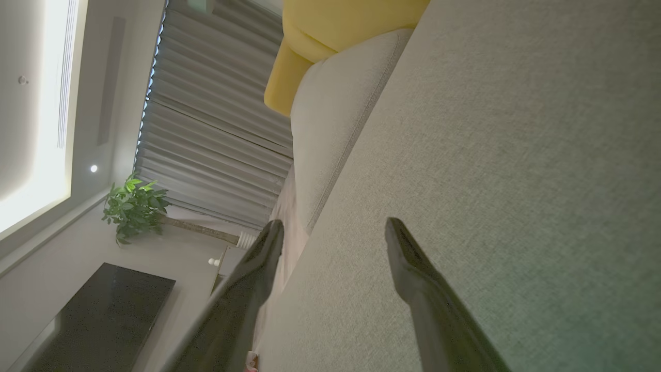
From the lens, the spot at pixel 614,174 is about 10.0 cm away.
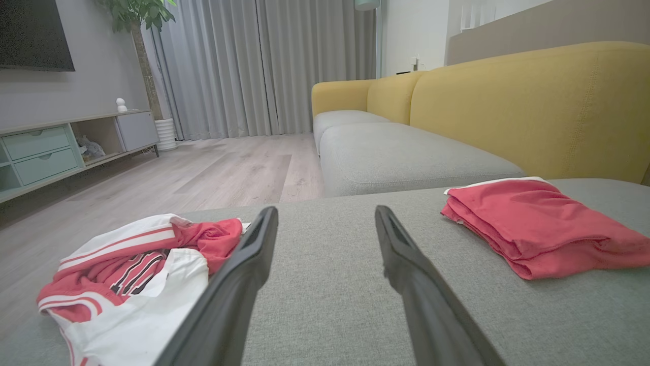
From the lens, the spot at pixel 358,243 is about 31.9 cm away.
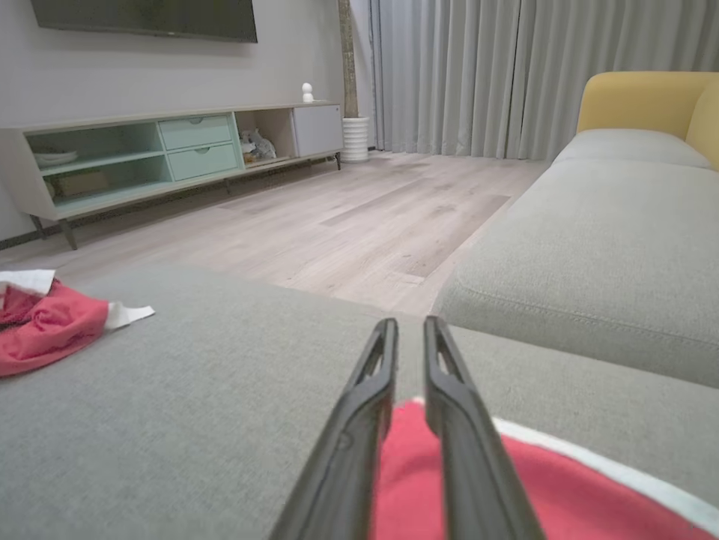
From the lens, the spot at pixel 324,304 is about 40.1 cm away.
